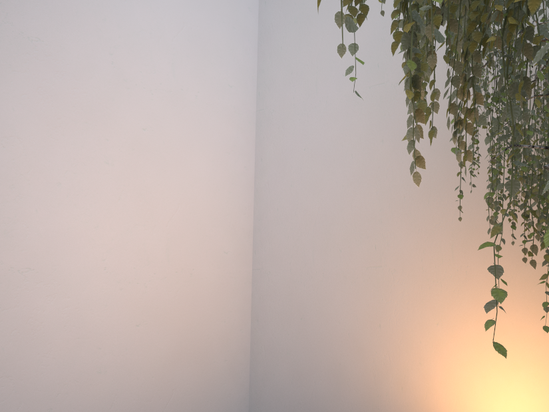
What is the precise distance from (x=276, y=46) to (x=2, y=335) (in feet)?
6.21

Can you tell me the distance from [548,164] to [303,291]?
2062 mm

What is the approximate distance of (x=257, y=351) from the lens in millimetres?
3076

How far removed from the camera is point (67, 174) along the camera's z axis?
2521 millimetres

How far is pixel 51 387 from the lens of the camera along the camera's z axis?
239 centimetres

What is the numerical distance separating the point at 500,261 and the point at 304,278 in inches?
42.1

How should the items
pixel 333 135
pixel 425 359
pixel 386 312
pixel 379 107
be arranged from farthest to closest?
pixel 333 135
pixel 379 107
pixel 386 312
pixel 425 359

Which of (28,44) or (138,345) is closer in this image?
(28,44)

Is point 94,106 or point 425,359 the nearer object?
point 425,359

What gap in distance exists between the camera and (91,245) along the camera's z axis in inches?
101

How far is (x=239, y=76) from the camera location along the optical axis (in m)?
3.23

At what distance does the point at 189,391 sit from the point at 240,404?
34 cm

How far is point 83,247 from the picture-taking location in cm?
254

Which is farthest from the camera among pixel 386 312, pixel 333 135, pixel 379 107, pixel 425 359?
pixel 333 135

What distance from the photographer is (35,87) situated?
2.47 meters

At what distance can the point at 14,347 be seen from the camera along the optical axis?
232cm

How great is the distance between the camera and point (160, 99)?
9.38 feet

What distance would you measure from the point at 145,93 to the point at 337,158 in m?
0.91

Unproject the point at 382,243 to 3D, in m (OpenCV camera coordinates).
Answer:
(0.50, 0.17, 2.60)

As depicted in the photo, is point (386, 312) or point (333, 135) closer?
point (386, 312)

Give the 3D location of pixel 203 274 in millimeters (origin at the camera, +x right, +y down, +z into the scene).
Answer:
(-339, 345, 2941)

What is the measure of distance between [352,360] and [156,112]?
1479 millimetres

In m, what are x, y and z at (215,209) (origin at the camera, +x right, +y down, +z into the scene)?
(-0.29, 0.02, 3.03)
